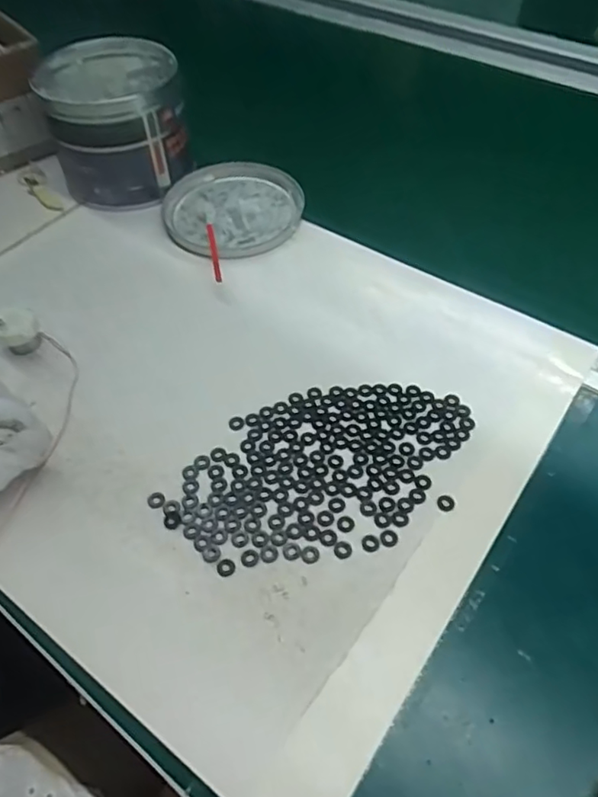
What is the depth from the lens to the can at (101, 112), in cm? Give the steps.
Edge pixels: (111, 37), (111, 209)
Physical span across the line of sight ≈ 16.5 cm
Apparent span = 209 - 37 = 172 px
Focal length ≈ 580 px
Depth = focal length * physical span / apparent span = 580 * 16.5 / 172 = 55.6 cm
